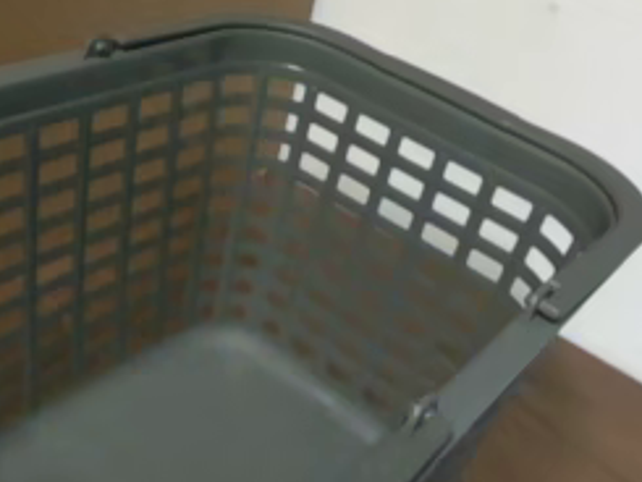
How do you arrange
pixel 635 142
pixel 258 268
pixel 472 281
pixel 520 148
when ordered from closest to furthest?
pixel 520 148
pixel 472 281
pixel 258 268
pixel 635 142

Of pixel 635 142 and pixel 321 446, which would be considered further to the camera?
pixel 635 142

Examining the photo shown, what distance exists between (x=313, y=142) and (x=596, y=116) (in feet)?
0.943

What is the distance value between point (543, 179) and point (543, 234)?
3.4 centimetres

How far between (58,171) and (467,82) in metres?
0.435

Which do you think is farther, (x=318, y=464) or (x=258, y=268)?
(x=258, y=268)

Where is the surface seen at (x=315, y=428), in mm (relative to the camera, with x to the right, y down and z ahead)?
(-4, 133, 620)

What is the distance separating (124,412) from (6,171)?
0.700ft

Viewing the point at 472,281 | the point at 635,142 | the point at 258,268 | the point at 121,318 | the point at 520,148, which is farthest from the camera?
the point at 635,142

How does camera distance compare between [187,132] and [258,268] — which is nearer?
[187,132]

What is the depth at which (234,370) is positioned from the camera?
649 millimetres

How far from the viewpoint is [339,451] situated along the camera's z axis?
0.607 meters

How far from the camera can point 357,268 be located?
0.596 meters

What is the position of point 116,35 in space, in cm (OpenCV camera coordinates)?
(-11.9, -12.0, 48.8)

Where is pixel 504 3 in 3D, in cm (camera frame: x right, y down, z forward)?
(16.4, -21.3, 75.1)

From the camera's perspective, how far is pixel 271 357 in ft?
2.163

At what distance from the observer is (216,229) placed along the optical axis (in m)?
0.628

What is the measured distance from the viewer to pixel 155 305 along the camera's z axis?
0.618 m

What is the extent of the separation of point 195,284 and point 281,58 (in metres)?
0.184

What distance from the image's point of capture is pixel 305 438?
0.609 meters

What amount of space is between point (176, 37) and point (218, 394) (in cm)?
25.9

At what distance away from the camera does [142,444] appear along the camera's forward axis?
57.3cm

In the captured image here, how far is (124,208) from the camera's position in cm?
54.2
